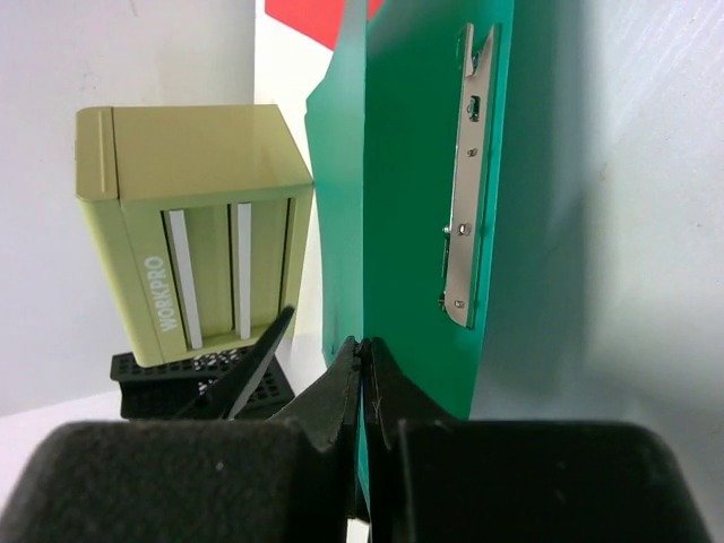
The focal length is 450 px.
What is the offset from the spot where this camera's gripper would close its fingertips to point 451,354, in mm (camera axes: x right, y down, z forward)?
(34, 7, 21)

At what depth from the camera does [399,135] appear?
15.6cm

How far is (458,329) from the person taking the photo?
0.168m

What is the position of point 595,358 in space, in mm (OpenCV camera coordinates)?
(82, 30, 159)

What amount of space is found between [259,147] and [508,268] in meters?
0.337

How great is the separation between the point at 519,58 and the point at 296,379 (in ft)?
1.911

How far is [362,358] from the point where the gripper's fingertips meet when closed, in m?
0.025

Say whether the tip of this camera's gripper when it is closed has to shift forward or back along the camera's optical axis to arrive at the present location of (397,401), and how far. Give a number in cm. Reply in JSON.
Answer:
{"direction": "back", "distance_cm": 5.9}

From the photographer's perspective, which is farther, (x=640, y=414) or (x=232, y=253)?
(x=232, y=253)

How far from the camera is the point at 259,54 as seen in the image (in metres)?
0.555

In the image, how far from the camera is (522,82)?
170 mm

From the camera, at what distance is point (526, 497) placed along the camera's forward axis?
31 millimetres

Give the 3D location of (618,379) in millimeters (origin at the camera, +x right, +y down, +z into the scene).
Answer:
(86, 36, 152)

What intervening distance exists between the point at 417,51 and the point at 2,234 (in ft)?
2.777

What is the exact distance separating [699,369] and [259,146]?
0.421 m

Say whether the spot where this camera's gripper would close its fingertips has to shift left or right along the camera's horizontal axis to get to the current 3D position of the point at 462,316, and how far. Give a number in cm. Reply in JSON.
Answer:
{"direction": "right", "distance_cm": 3.6}

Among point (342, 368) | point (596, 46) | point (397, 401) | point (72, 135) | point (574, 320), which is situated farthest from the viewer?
point (72, 135)

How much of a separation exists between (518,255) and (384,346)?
0.087 meters

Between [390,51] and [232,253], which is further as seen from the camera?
[232,253]

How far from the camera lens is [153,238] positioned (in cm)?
41.2

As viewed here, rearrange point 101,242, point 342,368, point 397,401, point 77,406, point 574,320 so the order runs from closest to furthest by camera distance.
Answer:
point 397,401 → point 342,368 → point 574,320 → point 101,242 → point 77,406

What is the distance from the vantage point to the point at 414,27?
0.148 m

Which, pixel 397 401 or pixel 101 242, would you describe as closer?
pixel 397 401

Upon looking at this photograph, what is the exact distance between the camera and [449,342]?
0.554ft

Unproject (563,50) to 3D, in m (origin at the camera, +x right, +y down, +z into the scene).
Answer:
(0.067, -0.077, 0.151)

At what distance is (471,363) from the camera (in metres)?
0.169

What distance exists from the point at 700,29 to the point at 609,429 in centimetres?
12.7
